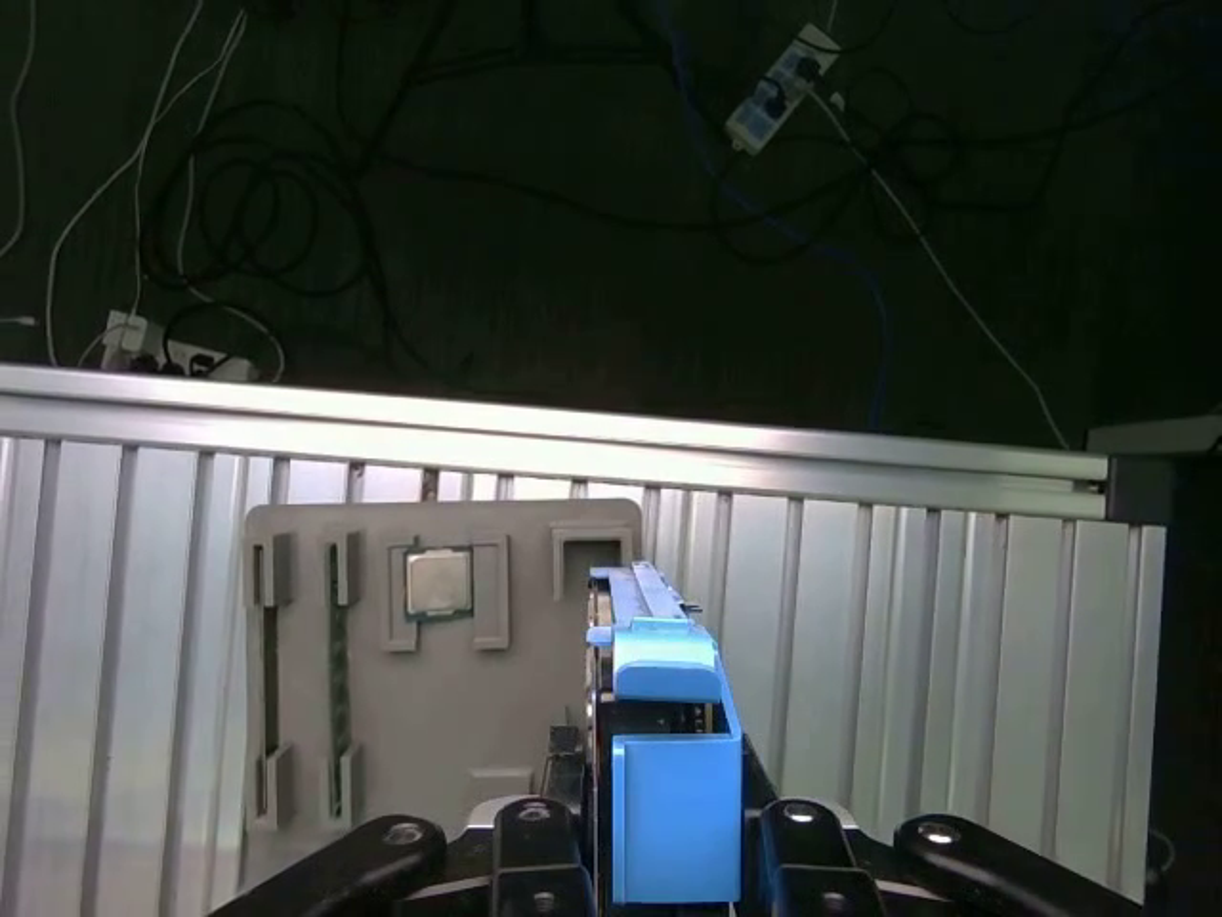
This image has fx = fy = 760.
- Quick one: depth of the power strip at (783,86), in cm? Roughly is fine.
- Its depth is about 126cm.
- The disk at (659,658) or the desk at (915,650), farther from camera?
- The desk is the farther one.
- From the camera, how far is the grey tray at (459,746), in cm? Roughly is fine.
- 40cm from the camera.
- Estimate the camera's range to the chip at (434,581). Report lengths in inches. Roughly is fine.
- Approximately 15in.
